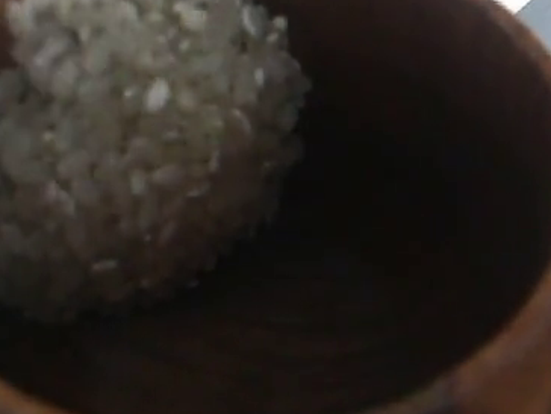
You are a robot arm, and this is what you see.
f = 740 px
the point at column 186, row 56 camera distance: 0.099m
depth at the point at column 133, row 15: 0.096m
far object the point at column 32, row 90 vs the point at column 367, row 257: The point at column 367, row 257
